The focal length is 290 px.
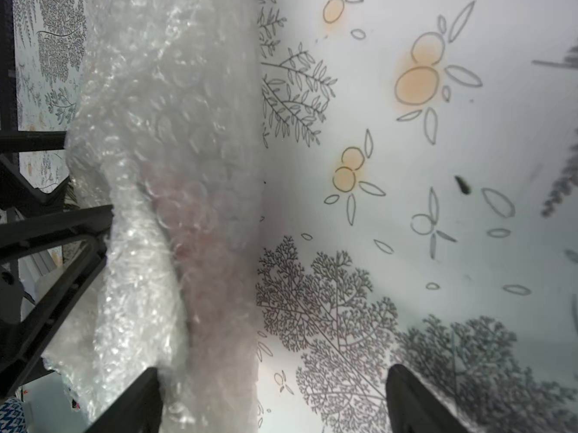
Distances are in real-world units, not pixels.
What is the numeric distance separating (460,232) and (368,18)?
73 mm

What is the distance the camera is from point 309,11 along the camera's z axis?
0.114 metres

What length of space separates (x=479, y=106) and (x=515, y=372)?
72 millimetres

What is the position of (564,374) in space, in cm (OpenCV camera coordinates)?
(7.3, 3.9, 8.2)

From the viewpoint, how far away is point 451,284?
0.095m

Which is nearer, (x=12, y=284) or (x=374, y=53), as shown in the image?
(x=374, y=53)

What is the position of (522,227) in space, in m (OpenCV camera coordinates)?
(0.064, 0.003, 0.084)

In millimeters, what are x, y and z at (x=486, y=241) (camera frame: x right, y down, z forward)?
(57, 7, 89)

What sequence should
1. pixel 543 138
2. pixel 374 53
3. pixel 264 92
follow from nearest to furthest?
pixel 543 138, pixel 374 53, pixel 264 92

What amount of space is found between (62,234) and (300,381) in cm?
11.7

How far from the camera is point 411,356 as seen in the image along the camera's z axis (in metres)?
0.105

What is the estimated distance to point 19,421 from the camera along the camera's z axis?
0.547 metres

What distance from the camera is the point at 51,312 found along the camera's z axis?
4.23 inches

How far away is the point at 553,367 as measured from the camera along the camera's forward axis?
83 millimetres

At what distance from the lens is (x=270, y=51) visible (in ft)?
0.416

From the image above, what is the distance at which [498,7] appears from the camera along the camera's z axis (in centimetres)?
8.2

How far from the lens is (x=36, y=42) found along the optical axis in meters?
0.318

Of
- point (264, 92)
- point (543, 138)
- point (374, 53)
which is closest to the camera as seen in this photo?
point (543, 138)

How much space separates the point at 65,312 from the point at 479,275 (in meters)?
0.150

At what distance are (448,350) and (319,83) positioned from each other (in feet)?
0.324

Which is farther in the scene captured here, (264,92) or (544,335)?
(264,92)

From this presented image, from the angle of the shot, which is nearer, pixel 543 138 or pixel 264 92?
pixel 543 138
